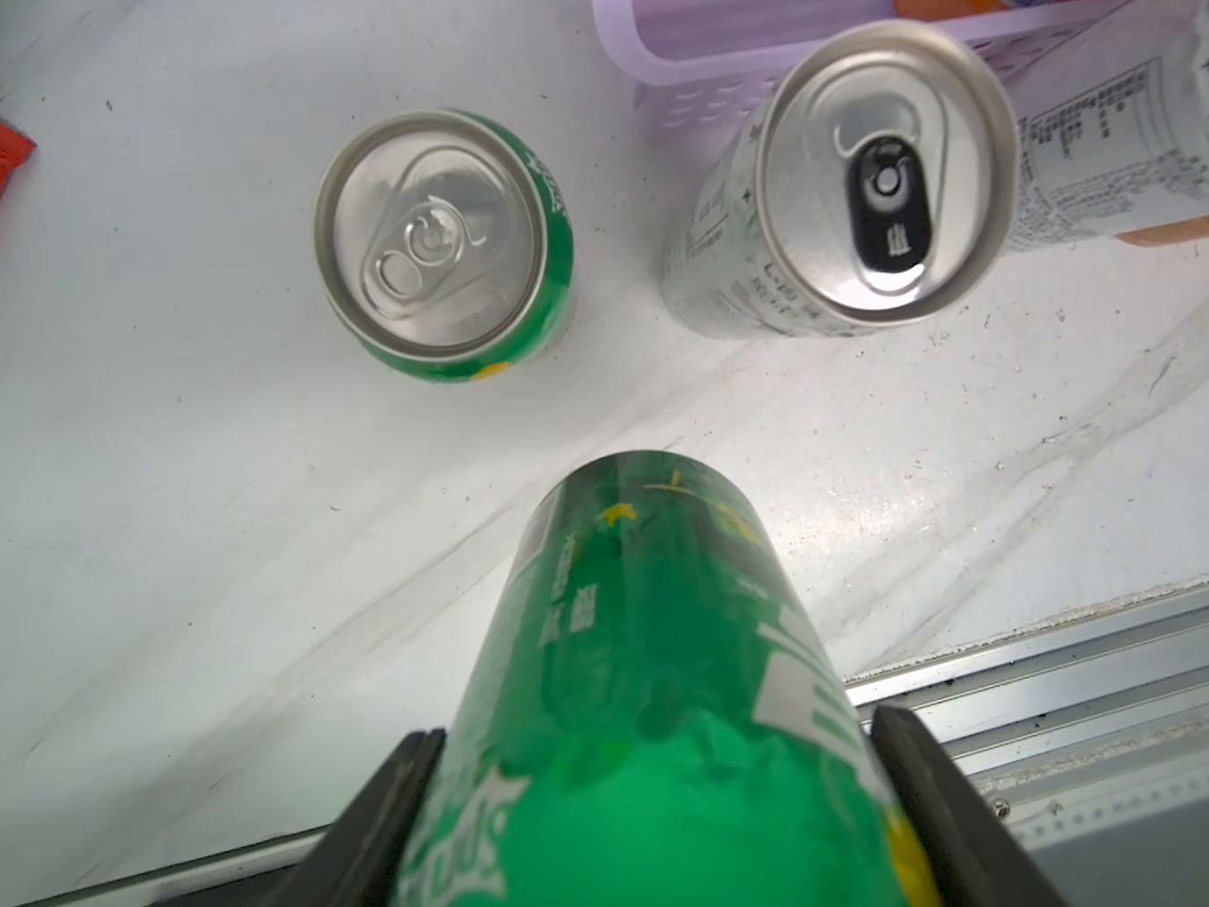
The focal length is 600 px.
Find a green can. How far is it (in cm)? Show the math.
Pixel: (442, 224)
Opposite edges: (323, 277), (565, 215)
Apparent span = √((565 − 323)² + (277 − 215)²) = 250 px
Real span ≈ 5.8 cm
Distance from the camera = focal length × real span / apparent span = 600 × 5.8 / 250 = 13.9 cm
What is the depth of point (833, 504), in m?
0.278
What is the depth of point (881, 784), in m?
0.066
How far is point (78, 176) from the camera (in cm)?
23.0
